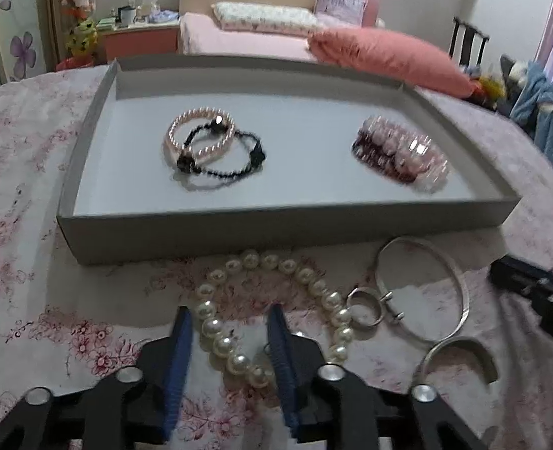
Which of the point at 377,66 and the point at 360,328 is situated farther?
the point at 377,66

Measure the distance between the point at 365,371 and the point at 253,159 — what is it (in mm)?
144

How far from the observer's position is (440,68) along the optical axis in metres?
1.155

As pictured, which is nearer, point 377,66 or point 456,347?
point 456,347

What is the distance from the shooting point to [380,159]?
0.239m

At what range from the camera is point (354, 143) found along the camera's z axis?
0.251 meters

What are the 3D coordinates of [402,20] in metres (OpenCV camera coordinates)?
(1.185, -1.777, 2.152)

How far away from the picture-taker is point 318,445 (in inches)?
4.02

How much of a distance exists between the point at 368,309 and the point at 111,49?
6.526 feet

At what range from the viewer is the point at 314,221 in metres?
0.150

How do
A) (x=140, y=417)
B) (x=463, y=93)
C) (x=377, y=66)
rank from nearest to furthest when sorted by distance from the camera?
1. (x=140, y=417)
2. (x=377, y=66)
3. (x=463, y=93)

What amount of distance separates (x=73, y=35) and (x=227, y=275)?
2127 millimetres

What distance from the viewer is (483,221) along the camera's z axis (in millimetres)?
211

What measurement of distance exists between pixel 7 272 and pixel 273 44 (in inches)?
63.67

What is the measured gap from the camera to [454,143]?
0.917 feet

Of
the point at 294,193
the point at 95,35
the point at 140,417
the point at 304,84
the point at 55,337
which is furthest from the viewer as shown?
the point at 95,35

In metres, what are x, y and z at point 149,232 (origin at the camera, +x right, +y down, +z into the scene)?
(-0.054, 0.003, 0.126)

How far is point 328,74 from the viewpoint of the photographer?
1.015 ft

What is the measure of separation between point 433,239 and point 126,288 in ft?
0.631

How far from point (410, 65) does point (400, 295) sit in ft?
4.276

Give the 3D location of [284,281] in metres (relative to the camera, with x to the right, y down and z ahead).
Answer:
(0.004, 0.028, 0.152)

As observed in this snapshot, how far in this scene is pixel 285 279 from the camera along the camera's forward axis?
6.04 inches

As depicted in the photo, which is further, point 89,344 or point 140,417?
point 89,344
